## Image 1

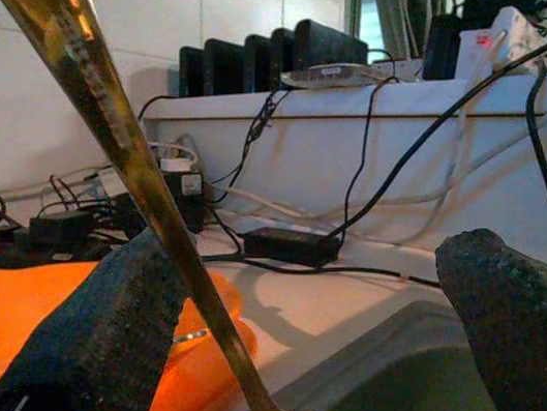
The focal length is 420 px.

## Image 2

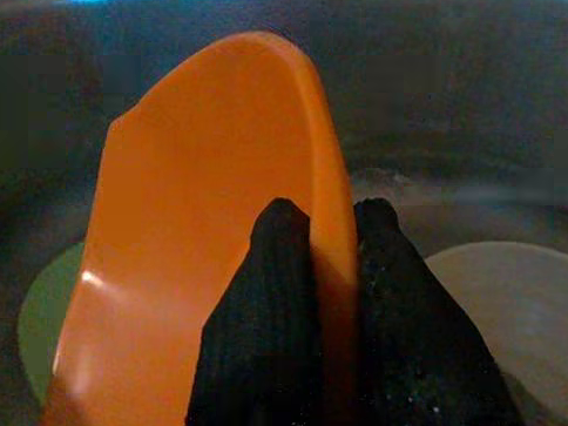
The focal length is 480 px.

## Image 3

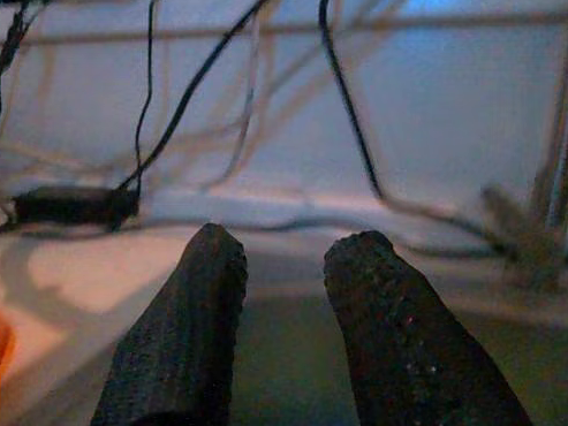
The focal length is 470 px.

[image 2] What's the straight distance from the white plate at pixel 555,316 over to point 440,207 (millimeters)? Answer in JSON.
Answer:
{"result_mm": 107}
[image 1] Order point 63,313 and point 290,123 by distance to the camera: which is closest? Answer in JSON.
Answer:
{"result": "point 63,313"}
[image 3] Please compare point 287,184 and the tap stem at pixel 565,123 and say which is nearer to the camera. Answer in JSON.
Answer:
{"result": "tap stem at pixel 565,123"}
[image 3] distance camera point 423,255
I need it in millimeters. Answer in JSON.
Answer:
{"result_mm": 412}
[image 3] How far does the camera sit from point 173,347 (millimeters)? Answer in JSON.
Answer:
{"result_mm": 65}
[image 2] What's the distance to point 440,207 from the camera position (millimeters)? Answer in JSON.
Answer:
{"result_mm": 356}
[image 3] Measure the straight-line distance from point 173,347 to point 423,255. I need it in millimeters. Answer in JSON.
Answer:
{"result_mm": 374}
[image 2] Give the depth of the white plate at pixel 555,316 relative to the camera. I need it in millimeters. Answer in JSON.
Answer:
{"result_mm": 285}
